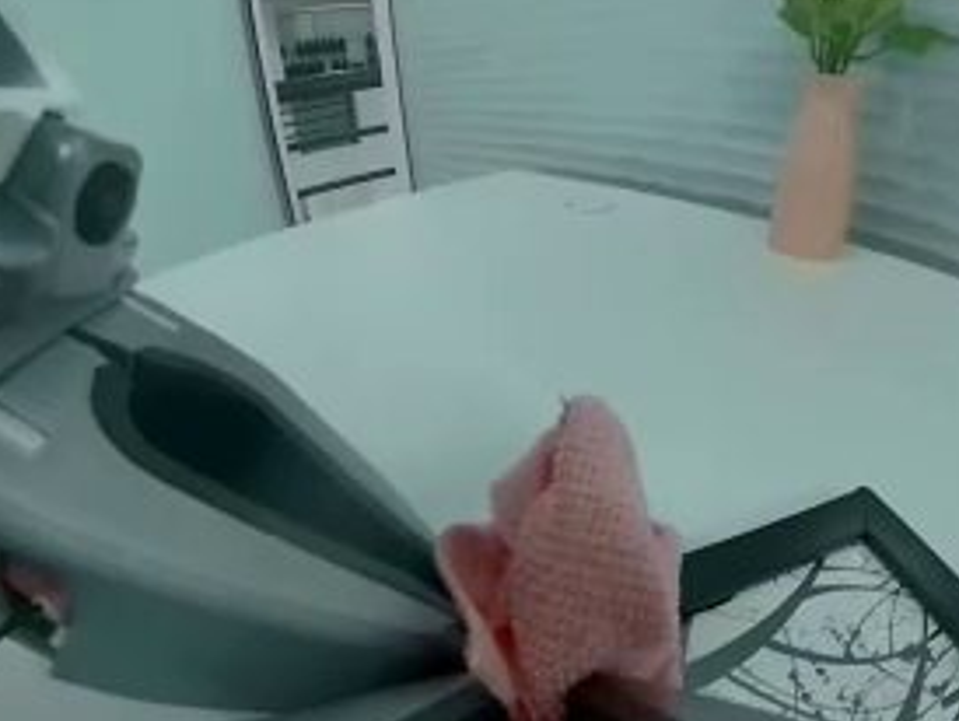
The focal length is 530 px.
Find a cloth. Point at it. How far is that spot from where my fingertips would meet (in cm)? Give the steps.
Where the fingertips would meet: at (507, 661), depth ≈ 10.7 cm
Cloth: at (561, 554), depth ≈ 10.2 cm
Forward = object depth - fingertip depth = 10.2 - 10.7 = -0.5 cm
Right of the fingertips ≈ 1.1 cm
Down from the fingertips ≈ -2.5 cm
Total distance = sqrt(forward^2 + right^2 + down^2) = sqrt((-0.5)^2 + 1.1^2 + (-2.5)^2) = 2.8 cm
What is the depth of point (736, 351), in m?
0.250
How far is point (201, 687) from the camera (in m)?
0.075
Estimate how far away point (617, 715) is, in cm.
8.4
